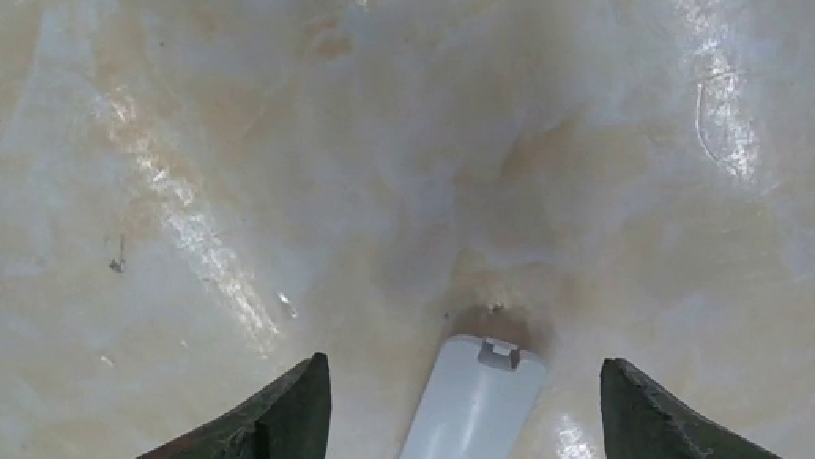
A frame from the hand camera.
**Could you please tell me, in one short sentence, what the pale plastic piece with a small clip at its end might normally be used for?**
It looks like a clip-on cover, such as one that closes a battery compartment, though I can't be certain.

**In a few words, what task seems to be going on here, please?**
Possibly picking up a plastic piece

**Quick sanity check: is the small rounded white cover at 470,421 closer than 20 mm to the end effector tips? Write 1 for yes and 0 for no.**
0

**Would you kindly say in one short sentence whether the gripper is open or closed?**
The gripper is open.

